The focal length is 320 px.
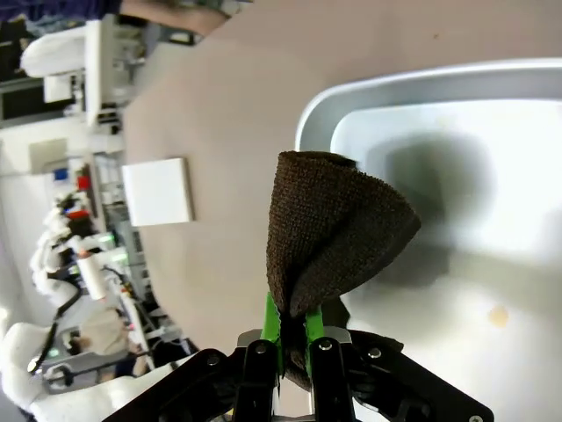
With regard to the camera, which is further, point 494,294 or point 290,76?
point 290,76

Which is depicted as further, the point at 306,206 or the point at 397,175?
the point at 397,175

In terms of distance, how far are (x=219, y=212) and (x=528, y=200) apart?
0.375 metres

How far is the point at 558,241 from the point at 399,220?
107 millimetres

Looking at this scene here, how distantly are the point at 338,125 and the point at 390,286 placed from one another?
0.130m

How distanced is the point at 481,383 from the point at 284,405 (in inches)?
12.49

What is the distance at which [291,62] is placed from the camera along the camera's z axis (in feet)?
0.881

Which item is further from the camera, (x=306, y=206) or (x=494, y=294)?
(x=494, y=294)

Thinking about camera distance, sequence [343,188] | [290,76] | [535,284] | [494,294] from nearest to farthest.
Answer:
[343,188] → [535,284] → [494,294] → [290,76]

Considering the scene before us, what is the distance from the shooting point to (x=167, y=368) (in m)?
0.790

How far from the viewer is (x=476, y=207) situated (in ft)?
0.556

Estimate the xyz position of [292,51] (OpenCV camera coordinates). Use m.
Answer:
(0.011, -0.148, 0.264)

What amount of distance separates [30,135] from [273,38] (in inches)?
225.39

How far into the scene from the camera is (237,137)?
36.5cm

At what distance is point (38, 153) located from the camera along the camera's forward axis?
13.750 feet

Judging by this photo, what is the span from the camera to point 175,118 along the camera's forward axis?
0.508 m

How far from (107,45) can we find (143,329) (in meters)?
1.866

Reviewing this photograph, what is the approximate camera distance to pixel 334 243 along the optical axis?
12.3 centimetres

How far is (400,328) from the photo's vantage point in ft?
0.762

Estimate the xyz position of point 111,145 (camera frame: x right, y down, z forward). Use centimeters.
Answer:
(-256.0, -107.1, 434.2)

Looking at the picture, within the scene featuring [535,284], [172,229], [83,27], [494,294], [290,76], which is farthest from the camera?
[83,27]

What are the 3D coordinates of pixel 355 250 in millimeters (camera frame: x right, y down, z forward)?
(29, 13, 122)

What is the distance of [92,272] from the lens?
0.629 meters
